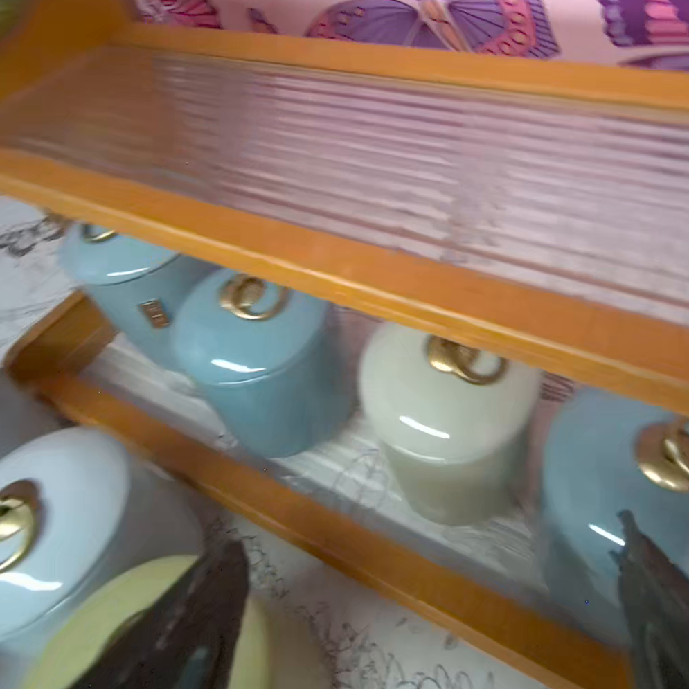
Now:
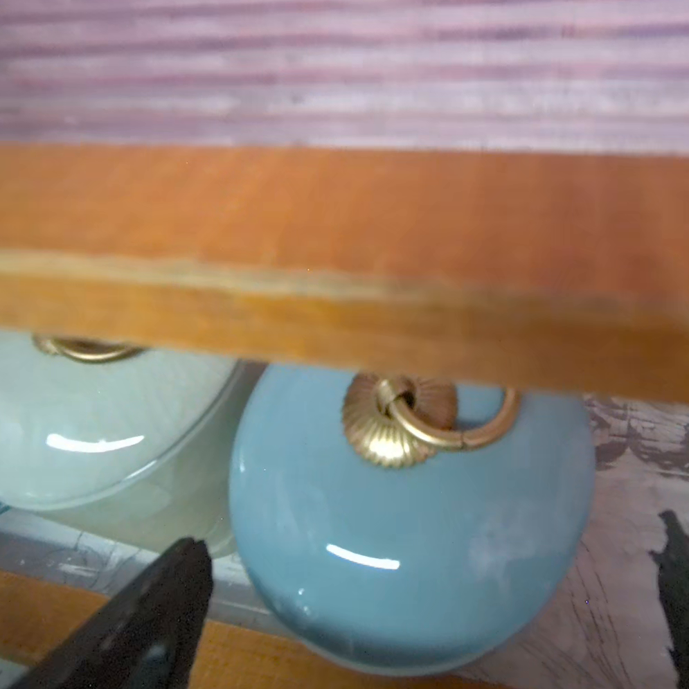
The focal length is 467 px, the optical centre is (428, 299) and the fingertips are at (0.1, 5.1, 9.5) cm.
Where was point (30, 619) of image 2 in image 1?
[325, 531]
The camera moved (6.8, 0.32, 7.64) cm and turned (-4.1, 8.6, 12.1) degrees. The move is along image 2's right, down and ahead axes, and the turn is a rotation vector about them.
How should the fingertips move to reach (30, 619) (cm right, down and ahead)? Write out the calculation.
Same point in image 1: (325, 531)
Lens distortion: small
Corrected for the turn = (325, 531) rotated by (4.1, -8.6, -12.1) degrees = (303, 522)
Parallax in x = 303 − 30 = 273 px
Pixels from centre = 303 − 428 = -125 px
Depth = (focal length × move right − pixels from centre × move ahead) / parallax = (467 × 6.8 − (-125) × 7.64) / 273 = (3175.6 − (-955)) / 273 = 4130.6 / 273 = 15.1 cm
Right of the camera ≈ -12.9 cm
Down from the camera ≈ 9.6 cm
Offset = (right, down, depth) − fingertips = (-12.9, 9.6, 15.1) − (0.1, 5.1, 9.5) = (-13.0, 4.5, 5.6) cm
Would the fingertips close on that exact spot? no
